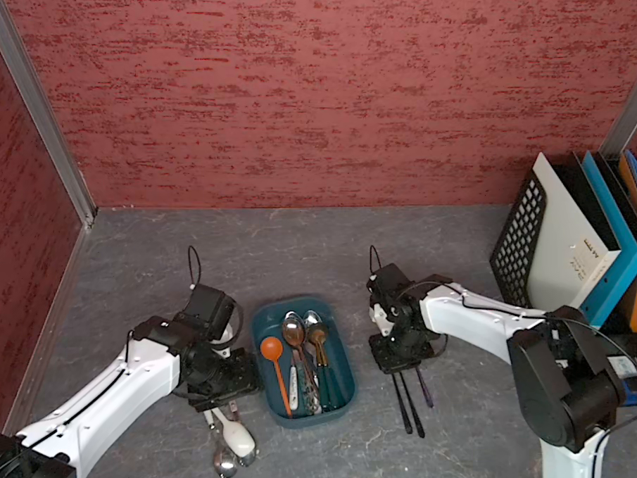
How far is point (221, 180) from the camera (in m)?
1.196
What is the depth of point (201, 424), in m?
0.895
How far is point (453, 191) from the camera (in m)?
1.229
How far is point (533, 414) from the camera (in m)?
0.560
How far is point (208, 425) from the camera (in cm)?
88.7
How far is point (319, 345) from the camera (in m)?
0.979
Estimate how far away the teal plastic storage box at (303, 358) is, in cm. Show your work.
Edge pixels: (289, 295), (317, 421)
True size ≈ 23.8 cm
Size in pixels = √((317 − 289)² + (421 − 295)²) = 129 px
Focal length ≈ 510 px
Distance = focal length × true size / size in pixels = 510 × 23.8 / 129 = 94.1 cm
